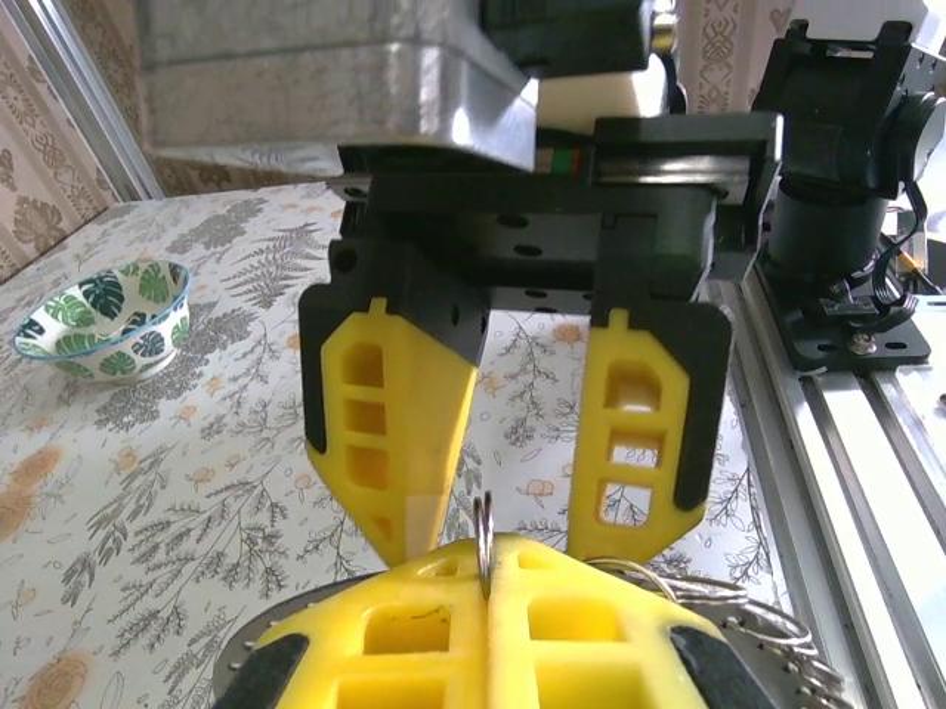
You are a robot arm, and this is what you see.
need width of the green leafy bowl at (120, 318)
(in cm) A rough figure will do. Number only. 12
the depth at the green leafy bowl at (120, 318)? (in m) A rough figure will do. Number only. 0.47
